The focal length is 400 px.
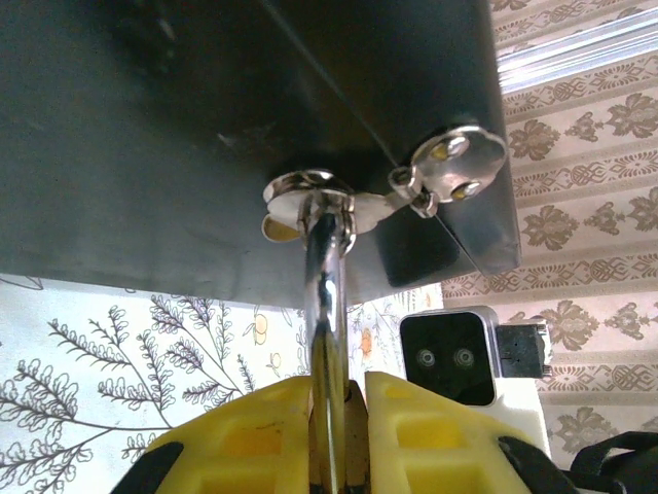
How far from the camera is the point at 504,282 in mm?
597

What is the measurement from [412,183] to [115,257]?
0.241 feet

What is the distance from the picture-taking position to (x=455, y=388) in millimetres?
179

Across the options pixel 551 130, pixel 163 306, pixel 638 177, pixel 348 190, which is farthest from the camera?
pixel 551 130

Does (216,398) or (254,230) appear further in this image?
(216,398)

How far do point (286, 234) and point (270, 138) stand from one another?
1.43 inches

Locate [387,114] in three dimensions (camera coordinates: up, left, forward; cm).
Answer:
(2.0, -0.8, 6.2)

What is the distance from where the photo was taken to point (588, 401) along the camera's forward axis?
0.523 m

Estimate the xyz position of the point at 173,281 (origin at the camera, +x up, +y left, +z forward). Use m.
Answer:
(-0.010, 0.048, 0.121)

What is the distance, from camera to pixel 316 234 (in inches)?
2.88

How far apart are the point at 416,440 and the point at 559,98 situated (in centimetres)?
68.6

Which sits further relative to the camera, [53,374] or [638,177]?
[638,177]

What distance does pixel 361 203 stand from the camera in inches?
3.27

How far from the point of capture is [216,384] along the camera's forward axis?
0.150m

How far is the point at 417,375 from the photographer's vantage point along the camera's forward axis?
188 mm

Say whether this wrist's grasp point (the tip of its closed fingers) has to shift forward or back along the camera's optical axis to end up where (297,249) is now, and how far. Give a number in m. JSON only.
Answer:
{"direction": "forward", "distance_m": 0.020}

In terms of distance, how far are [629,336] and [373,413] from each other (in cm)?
59.3

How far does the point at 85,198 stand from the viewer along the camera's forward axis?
0.072 meters

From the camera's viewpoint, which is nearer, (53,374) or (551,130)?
(53,374)

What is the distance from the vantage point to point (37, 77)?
4.7 cm

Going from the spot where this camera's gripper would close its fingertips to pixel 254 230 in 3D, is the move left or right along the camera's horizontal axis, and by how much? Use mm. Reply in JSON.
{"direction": "left", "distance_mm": 20}

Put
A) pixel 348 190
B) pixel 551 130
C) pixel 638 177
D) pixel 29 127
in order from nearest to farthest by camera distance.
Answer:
pixel 29 127 → pixel 348 190 → pixel 638 177 → pixel 551 130

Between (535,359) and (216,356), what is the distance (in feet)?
0.435

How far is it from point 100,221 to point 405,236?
0.077 metres

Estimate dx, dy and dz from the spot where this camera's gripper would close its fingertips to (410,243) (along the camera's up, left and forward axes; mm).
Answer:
(36, -22, 28)

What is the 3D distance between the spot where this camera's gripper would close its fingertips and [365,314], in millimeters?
205

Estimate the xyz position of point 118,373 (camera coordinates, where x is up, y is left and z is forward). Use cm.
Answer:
(-3.6, 6.2, 11.6)
